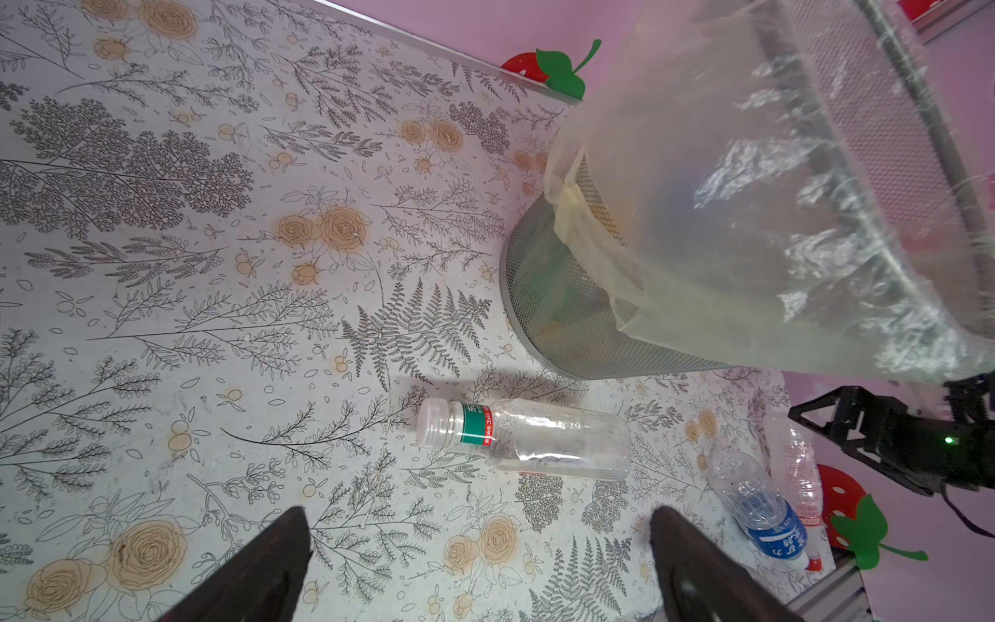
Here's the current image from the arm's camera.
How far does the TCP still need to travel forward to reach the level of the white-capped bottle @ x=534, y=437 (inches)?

6.3 in

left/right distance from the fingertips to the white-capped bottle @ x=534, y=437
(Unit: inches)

1.6 in to the right

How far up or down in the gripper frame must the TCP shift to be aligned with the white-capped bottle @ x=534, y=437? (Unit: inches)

5.0 in down

